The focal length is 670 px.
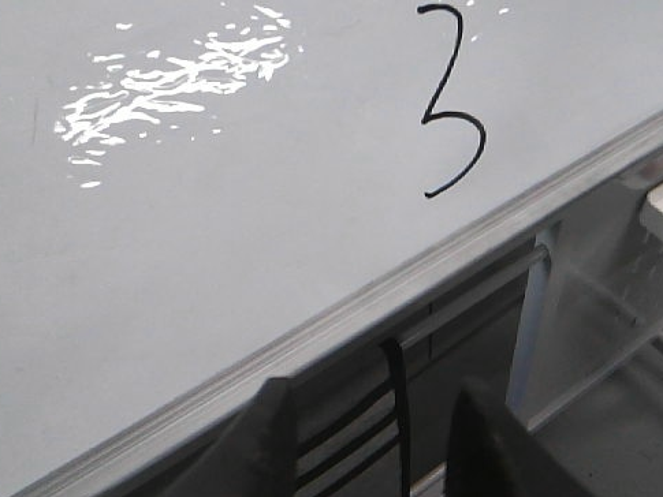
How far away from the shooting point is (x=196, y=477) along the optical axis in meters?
0.082

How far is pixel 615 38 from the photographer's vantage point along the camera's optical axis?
36.2 centimetres

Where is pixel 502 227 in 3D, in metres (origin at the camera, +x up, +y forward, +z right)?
(0.011, 0.346, 0.089)

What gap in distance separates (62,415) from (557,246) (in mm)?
337

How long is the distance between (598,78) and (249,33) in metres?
0.195

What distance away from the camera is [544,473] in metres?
0.082

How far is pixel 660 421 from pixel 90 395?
1.107m

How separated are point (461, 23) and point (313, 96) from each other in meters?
0.085

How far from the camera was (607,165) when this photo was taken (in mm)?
367

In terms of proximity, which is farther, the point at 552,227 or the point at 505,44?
the point at 552,227

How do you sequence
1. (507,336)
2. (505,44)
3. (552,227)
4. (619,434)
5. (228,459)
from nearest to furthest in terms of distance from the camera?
(228,459) < (505,44) < (552,227) < (507,336) < (619,434)

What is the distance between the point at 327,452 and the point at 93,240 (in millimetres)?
244

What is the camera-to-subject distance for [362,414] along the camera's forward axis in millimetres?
449

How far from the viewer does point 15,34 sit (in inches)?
9.99

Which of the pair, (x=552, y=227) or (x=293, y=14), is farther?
(x=552, y=227)

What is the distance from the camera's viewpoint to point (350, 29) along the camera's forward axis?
0.993 feet

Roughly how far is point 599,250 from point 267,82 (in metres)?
0.355

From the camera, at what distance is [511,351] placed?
589 mm

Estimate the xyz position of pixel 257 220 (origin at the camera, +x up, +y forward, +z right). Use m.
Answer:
(0.012, 0.299, -0.032)

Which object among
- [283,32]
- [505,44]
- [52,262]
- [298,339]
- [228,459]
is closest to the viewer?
[228,459]

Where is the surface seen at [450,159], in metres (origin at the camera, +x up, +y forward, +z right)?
(0.045, 0.332, 0.059)

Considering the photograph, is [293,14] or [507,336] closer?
[293,14]

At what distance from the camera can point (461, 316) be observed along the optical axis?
47.8 centimetres
